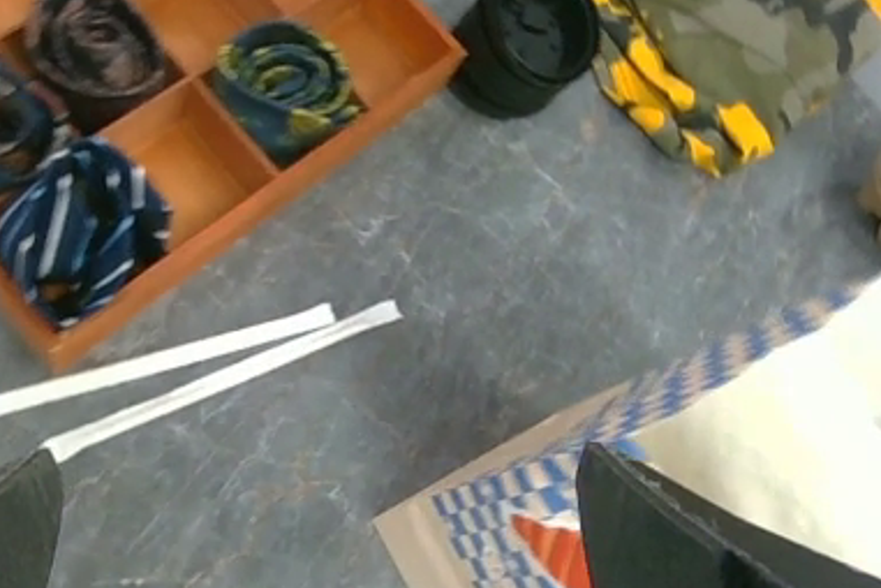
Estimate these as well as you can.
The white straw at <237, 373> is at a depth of 561 mm.
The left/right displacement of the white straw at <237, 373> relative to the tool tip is 52 mm left.
